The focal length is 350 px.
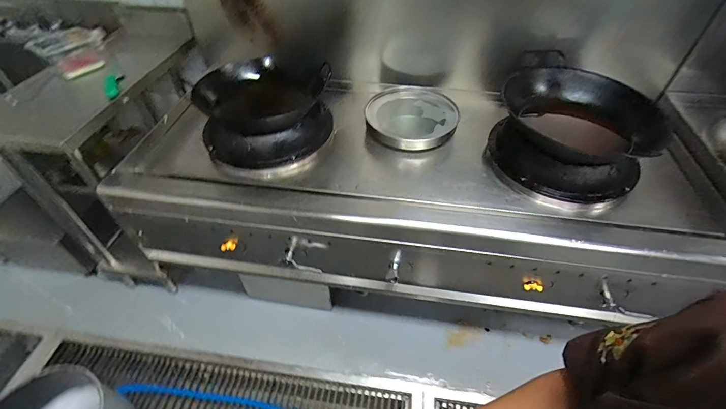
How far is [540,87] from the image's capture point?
1.081 meters

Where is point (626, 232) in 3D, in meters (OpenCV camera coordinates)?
(0.647, 0.069, 0.869)

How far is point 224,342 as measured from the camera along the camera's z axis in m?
1.636

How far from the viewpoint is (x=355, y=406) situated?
139.0cm

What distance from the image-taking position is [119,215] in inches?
44.12

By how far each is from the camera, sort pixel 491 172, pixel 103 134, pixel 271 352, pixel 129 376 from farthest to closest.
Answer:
1. pixel 103 134
2. pixel 271 352
3. pixel 129 376
4. pixel 491 172

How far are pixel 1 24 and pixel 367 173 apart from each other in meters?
1.819

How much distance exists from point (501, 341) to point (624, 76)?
1.075 m

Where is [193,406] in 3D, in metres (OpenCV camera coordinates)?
(-0.622, 0.744, 1.303)

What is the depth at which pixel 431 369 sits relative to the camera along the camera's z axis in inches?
59.06

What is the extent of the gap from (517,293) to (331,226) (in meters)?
0.589

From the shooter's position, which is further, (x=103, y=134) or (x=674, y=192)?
(x=103, y=134)

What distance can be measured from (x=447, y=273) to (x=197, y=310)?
1184 mm

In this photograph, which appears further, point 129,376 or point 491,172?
point 129,376

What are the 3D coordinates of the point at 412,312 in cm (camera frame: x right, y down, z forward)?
(20.5, 44.9, 147.9)

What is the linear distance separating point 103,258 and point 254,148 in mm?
922

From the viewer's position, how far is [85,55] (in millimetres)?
1258

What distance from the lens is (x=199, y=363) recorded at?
1.406m

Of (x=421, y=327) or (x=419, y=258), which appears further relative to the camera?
(x=421, y=327)

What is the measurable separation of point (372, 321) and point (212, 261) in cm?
70.3

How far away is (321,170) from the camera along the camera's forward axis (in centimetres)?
118.9

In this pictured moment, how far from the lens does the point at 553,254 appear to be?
891mm

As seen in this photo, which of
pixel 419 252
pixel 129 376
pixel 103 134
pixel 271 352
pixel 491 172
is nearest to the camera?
pixel 419 252
